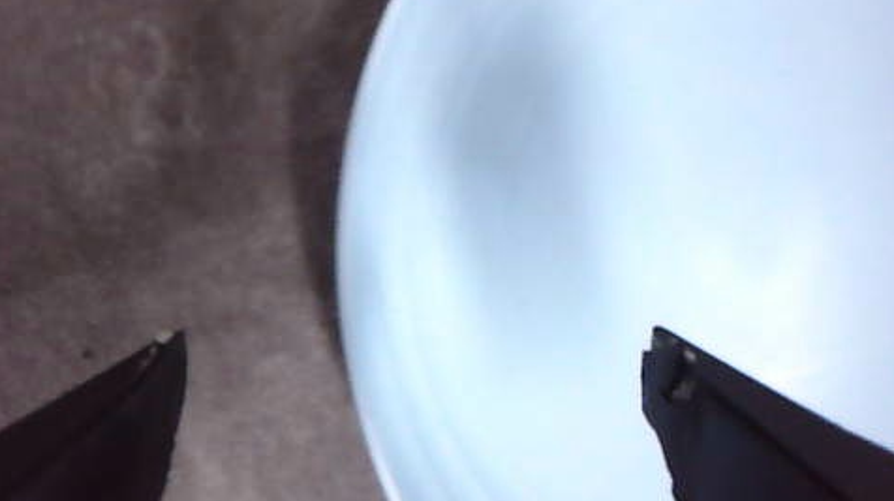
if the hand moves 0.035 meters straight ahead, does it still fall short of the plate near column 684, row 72 yes
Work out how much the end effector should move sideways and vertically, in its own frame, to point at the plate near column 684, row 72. right by 5.6 centimeters; up by 3.2 centimeters
